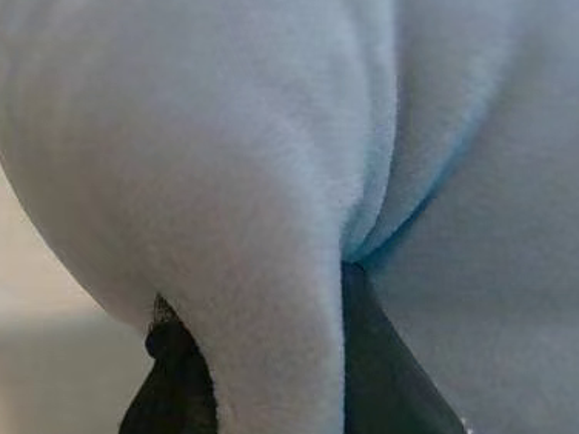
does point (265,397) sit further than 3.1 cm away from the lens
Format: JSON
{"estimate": true}

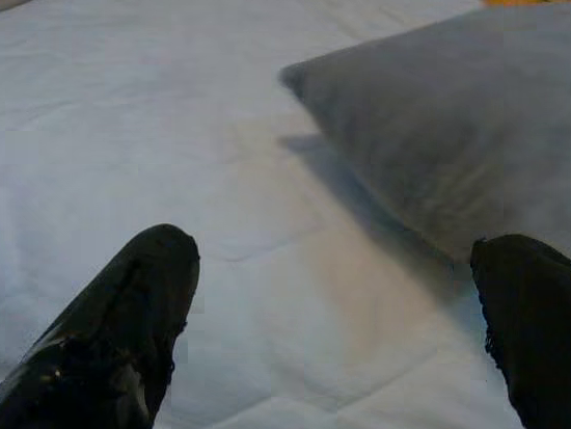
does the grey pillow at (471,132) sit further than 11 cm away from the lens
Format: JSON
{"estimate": true}

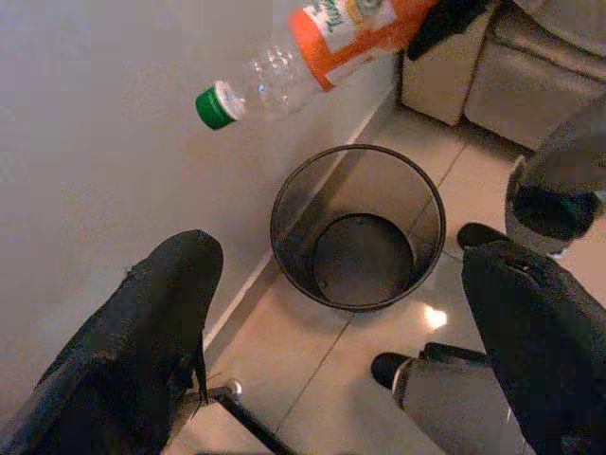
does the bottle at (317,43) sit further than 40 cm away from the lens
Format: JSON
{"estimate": false}

